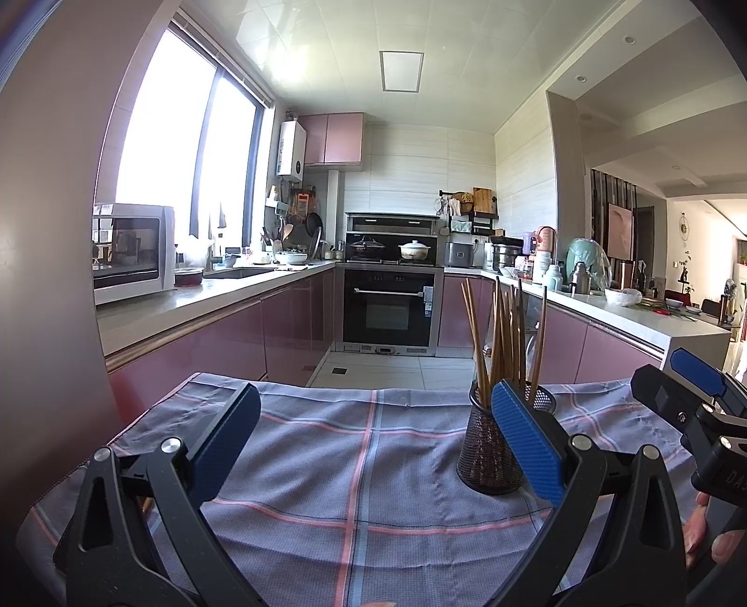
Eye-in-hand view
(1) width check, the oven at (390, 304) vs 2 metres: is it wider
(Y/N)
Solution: N.
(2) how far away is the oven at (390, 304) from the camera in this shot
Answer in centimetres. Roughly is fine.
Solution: 246 centimetres.
